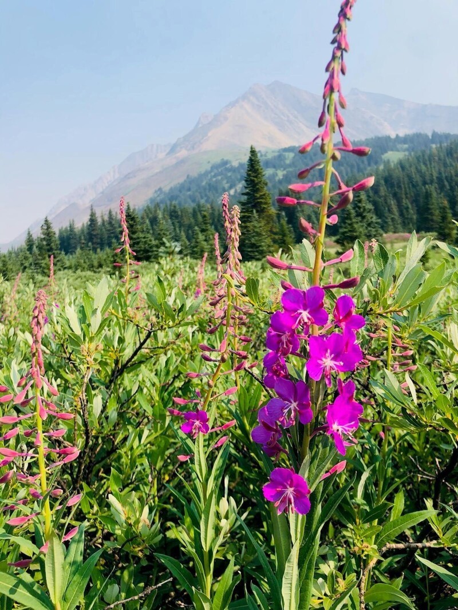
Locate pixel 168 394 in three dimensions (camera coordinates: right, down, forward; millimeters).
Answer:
(-380, 558, 2508)

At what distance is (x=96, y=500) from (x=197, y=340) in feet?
4.86

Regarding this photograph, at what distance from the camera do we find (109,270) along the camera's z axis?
1623 inches

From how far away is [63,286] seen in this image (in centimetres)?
545

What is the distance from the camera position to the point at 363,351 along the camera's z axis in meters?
1.91

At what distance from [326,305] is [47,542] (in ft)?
4.03

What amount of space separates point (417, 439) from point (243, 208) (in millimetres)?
46420

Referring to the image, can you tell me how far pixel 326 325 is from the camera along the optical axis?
1185 millimetres

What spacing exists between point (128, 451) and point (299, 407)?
56.9 inches

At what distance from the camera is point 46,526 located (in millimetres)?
1225

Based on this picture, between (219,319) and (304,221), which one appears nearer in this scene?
(304,221)

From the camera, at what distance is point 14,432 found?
1341 millimetres

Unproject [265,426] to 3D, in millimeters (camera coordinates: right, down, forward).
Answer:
(103, 340, 1127)

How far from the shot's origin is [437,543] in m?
1.55

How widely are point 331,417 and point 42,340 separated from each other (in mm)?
2419

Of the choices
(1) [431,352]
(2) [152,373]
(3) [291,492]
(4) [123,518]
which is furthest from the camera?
(1) [431,352]

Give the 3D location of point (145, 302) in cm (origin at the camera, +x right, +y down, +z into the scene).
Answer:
(-90, -2, 431)

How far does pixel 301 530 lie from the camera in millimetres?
1046

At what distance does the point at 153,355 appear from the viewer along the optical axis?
2.82 meters

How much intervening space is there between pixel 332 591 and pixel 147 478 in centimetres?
121

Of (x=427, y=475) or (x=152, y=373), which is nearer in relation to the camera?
(x=427, y=475)

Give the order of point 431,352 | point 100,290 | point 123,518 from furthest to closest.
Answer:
point 431,352 → point 100,290 → point 123,518
